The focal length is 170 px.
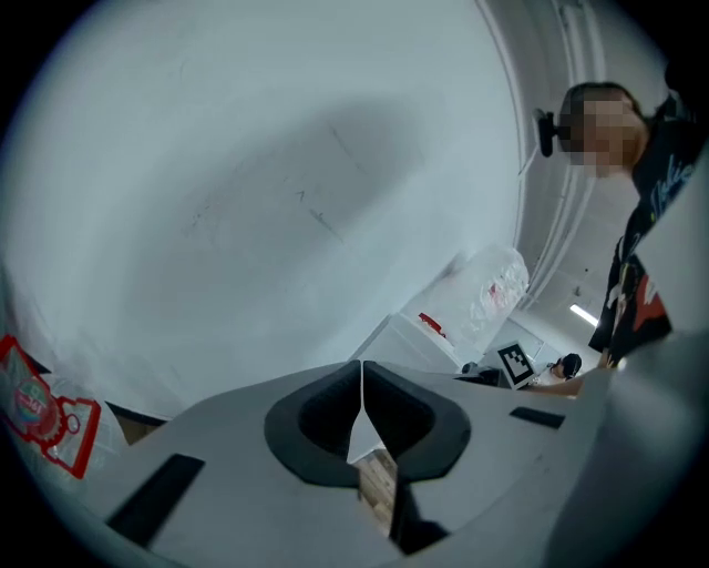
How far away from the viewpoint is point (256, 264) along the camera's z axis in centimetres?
27.8

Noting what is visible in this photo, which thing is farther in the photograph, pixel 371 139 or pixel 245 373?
pixel 245 373

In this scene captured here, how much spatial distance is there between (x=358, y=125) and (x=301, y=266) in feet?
0.975

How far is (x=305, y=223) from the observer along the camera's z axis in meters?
0.293

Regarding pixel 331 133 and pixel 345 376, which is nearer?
pixel 345 376

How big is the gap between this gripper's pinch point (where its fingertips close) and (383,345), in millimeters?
499

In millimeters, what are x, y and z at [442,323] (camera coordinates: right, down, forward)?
(308, 149, 554)

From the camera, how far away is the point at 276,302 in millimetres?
336

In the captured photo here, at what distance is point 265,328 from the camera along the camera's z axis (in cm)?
35.0

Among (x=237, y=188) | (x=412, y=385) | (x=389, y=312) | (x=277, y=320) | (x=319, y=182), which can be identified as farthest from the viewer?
(x=389, y=312)

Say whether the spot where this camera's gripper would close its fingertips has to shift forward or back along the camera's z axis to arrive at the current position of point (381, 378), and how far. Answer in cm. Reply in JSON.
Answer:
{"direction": "back", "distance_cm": 2.5}

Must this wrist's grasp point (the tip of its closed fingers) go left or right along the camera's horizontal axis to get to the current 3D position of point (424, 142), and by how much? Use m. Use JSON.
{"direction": "right", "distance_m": 0.162}

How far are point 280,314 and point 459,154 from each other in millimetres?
688

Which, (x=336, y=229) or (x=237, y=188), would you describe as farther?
(x=336, y=229)

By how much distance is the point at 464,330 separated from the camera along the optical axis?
0.531 m

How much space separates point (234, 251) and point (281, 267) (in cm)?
9.3

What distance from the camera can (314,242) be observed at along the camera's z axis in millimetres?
321

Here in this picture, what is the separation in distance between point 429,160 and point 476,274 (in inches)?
18.11

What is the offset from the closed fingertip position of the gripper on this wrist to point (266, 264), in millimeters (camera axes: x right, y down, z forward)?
(-176, -86, 178)

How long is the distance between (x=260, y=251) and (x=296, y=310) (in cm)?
16.1

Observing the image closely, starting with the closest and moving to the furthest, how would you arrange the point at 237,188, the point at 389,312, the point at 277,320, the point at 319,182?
the point at 237,188 < the point at 319,182 < the point at 277,320 < the point at 389,312

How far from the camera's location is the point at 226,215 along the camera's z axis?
0.212 metres

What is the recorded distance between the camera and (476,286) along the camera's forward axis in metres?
0.551

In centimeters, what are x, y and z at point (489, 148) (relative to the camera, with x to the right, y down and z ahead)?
(53.9, -54.5, 46.2)

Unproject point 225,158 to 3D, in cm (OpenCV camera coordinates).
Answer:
(-19.0, -17.9, 17.2)

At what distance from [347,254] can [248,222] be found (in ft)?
0.697

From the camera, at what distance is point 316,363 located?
51.0 centimetres
